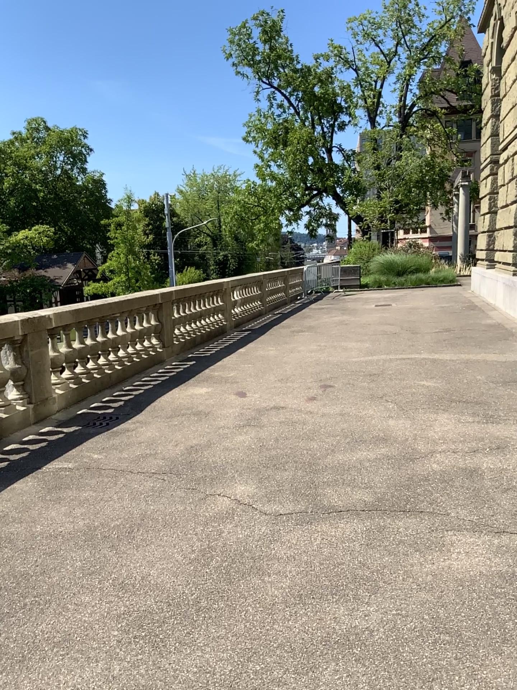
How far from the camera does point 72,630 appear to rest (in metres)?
2.38

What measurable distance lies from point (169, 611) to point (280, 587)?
497 millimetres

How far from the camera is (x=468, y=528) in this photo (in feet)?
9.79

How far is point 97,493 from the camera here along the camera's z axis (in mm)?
3760

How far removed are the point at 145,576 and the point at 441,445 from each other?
242 centimetres

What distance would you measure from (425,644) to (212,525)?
1381mm

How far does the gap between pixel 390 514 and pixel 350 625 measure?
3.26 feet

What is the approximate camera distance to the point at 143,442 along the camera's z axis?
4953 millimetres

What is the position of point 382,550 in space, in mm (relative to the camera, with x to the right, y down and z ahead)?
(619, 1050, 2836)

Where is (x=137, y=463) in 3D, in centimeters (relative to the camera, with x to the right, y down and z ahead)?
(-91, 95, 433)

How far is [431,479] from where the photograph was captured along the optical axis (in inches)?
142

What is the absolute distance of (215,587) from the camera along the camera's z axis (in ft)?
8.57

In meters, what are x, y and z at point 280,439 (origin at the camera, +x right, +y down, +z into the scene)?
(0.19, 0.84, 4.71)

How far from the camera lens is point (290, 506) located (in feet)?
11.1

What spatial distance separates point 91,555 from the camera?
297cm

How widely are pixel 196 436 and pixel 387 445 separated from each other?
5.41 feet

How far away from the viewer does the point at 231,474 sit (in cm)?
398
